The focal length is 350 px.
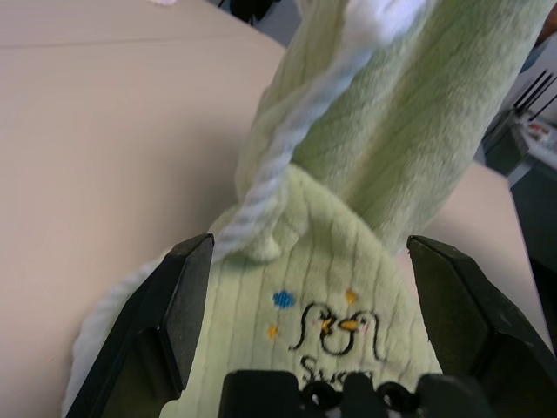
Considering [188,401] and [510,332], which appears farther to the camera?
[188,401]

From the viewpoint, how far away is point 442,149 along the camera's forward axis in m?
0.193

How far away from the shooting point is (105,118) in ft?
1.042

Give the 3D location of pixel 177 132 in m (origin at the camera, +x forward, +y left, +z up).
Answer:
(0.349, 0.102, 0.082)

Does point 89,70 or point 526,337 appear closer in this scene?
point 526,337

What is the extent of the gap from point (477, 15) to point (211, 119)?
0.290m

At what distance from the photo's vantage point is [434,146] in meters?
0.193

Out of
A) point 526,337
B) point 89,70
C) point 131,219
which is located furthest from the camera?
point 89,70

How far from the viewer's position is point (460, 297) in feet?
0.286

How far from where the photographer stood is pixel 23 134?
263mm

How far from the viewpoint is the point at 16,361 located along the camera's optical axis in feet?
0.512

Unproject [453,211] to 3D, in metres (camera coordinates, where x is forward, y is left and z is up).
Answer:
(0.484, -0.249, 0.004)

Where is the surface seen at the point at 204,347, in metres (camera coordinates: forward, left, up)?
(0.190, 0.040, -0.074)

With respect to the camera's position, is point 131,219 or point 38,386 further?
point 131,219

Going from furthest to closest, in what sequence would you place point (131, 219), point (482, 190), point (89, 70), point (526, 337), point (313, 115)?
point (482, 190), point (89, 70), point (131, 219), point (313, 115), point (526, 337)

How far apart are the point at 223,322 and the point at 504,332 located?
155 millimetres

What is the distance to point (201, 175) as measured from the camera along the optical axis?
314 millimetres

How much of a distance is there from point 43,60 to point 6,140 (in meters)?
0.145

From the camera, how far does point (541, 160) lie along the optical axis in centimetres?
135.3

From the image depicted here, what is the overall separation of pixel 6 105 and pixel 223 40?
435 mm

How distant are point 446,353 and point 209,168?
272mm

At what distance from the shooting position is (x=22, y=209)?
0.216 metres

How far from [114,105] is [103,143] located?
67mm
